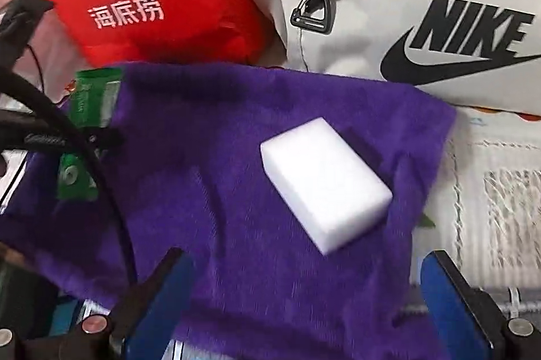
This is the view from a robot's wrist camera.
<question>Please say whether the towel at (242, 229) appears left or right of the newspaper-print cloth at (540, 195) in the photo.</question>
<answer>Left.</answer>
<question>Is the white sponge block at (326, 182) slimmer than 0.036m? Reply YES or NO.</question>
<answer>NO.</answer>
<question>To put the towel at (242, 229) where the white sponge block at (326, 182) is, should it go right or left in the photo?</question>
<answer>Right.</answer>
